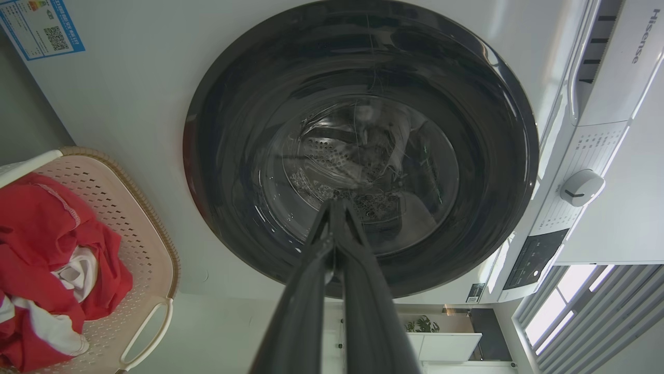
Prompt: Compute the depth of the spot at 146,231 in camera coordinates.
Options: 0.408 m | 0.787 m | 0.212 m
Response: 0.408 m

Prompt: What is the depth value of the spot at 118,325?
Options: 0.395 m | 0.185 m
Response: 0.395 m

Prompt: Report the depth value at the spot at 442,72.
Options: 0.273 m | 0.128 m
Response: 0.273 m

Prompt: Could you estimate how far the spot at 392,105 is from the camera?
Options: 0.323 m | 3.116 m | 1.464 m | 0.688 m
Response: 0.323 m

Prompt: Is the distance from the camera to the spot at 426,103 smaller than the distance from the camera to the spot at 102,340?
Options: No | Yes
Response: Yes

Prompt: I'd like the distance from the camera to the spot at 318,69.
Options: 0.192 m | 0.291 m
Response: 0.291 m

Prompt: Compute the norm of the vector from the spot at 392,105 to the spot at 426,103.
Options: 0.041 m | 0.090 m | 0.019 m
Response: 0.041 m

